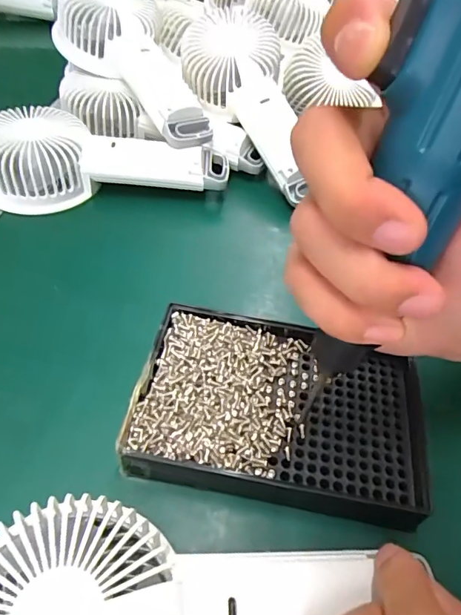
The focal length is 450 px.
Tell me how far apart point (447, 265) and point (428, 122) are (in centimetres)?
4.9

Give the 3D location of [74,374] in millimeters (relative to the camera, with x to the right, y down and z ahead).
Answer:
(-95, 40, 278)

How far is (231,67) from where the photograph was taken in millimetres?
352

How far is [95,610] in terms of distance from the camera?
0.148 metres

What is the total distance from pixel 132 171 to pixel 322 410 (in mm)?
212

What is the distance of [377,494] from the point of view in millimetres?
206

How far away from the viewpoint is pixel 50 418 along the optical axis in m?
0.264

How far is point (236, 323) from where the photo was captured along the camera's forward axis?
0.836 ft

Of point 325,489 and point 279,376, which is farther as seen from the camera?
point 279,376

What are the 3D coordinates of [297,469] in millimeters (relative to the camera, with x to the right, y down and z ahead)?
(31, 75, 210)

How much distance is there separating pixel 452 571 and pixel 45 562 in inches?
6.61

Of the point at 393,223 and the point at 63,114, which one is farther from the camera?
the point at 63,114

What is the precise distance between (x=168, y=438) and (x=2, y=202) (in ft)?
0.710

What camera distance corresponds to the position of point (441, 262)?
0.148 m

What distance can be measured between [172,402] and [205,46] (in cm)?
28.3

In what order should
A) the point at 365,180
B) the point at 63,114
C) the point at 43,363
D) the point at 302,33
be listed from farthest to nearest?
the point at 302,33, the point at 63,114, the point at 43,363, the point at 365,180

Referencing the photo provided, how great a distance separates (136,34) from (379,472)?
353 mm

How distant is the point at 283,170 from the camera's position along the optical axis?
1.116 feet

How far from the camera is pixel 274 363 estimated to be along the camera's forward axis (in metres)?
0.244

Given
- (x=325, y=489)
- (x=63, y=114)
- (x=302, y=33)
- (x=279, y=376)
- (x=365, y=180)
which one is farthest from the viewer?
(x=302, y=33)

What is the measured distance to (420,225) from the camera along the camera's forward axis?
0.126 m

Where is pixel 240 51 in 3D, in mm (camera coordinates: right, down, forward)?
(8, -200, 353)

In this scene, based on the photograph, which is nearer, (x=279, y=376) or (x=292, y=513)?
(x=292, y=513)
